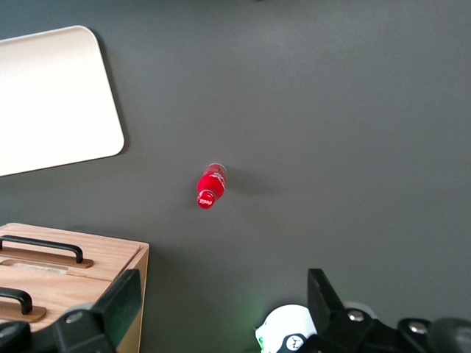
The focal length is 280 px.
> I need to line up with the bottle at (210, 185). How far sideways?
left: 0.04 m
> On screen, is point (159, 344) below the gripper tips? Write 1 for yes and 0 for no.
1
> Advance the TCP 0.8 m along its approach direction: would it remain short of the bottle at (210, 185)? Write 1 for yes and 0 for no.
0
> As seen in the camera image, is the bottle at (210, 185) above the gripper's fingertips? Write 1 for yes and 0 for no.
1
